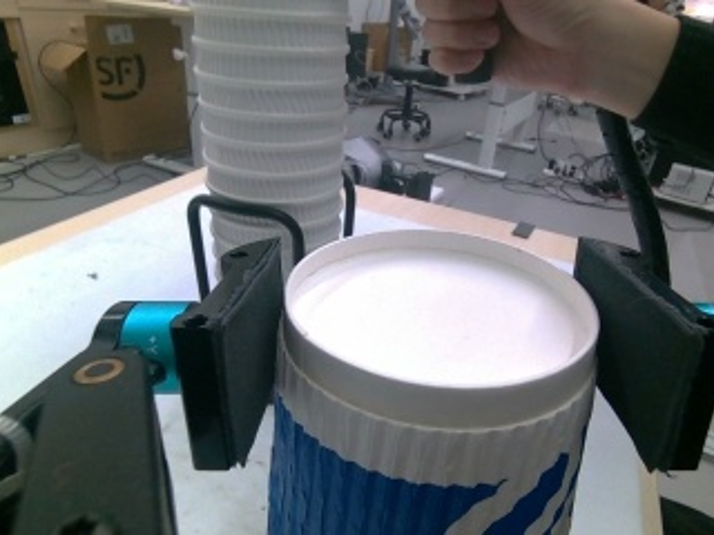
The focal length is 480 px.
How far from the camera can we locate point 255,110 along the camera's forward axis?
234 mm

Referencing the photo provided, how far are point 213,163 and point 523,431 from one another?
224 millimetres

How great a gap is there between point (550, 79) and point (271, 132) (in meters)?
0.180

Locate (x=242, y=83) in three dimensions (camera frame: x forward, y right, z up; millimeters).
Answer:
(229, -53, 86)

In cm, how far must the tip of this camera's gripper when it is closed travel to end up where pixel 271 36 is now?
16.6

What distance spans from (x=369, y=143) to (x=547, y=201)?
989 mm

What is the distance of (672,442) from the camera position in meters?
0.070

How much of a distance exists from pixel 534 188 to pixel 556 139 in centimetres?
107.2

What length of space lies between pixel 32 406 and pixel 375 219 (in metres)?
0.509

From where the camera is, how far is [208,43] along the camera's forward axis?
231 millimetres

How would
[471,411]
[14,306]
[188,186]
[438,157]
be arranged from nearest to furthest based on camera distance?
[471,411] < [14,306] < [188,186] < [438,157]

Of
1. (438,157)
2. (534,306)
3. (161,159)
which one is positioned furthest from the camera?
(438,157)

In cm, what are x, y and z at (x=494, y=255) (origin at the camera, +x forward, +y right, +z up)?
(11.7, 3.4, 0.3)

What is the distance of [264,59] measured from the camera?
22.4 cm

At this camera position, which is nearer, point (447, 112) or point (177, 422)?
point (177, 422)

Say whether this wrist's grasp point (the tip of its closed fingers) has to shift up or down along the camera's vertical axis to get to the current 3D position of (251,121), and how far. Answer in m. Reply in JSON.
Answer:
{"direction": "up", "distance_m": 0.077}

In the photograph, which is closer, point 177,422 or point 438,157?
point 177,422

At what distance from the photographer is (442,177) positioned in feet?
8.604

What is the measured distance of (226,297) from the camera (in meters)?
0.081

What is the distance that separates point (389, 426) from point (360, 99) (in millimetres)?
4093

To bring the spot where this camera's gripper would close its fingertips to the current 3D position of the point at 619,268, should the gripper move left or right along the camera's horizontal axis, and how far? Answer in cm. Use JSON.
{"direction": "right", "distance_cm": 3.2}

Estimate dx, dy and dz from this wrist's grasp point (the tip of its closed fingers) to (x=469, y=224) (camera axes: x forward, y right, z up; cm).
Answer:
(48.0, 12.3, 6.0)

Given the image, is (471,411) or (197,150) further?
(197,150)

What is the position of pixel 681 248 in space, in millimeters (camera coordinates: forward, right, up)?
(2061, 1448, 85)

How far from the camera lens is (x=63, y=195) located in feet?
6.680

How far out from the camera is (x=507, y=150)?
318.0 centimetres

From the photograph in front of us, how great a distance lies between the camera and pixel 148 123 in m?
2.445
